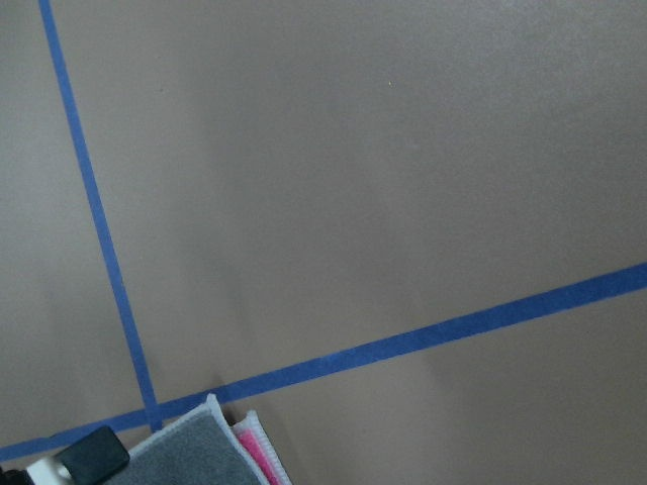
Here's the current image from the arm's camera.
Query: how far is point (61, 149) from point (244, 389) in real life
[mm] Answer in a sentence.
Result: Point (61, 149) lies at a distance from point (244, 389) of about 208 millimetres.
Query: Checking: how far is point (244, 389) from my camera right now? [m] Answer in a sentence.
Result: Point (244, 389) has a depth from the camera of 0.266 metres.
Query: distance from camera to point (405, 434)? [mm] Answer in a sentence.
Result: The distance from the camera to point (405, 434) is 233 millimetres.
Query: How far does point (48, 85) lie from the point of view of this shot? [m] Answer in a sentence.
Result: Point (48, 85) appears at a camera distance of 0.326 metres.
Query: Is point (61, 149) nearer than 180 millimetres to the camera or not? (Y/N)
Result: N
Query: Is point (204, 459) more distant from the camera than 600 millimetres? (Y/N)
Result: N
